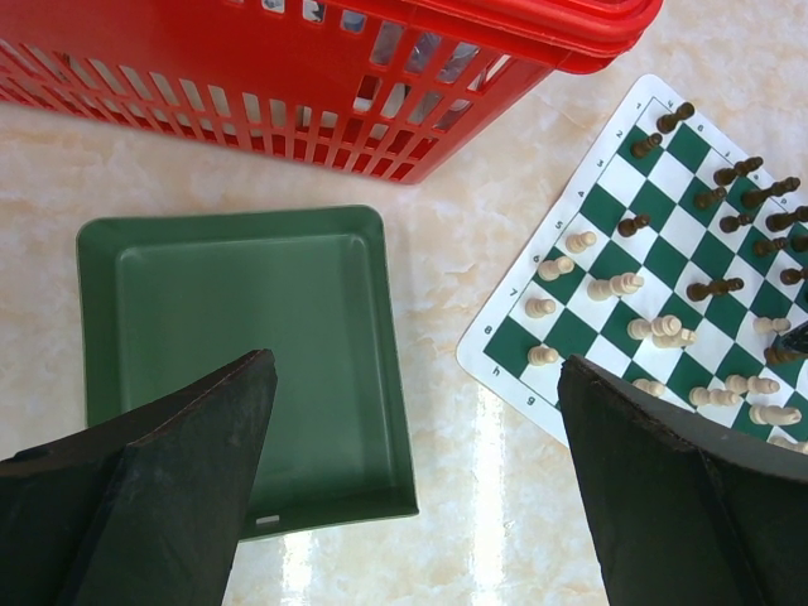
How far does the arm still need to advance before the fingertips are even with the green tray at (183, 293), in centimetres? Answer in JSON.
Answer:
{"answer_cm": 14.6}
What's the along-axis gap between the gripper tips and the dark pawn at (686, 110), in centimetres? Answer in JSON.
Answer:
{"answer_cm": 32.3}
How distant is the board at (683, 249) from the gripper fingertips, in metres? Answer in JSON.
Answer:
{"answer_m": 0.387}
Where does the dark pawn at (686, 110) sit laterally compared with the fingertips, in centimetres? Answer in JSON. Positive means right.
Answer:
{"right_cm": 23.5}
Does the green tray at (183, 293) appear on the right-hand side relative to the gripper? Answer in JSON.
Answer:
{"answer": false}
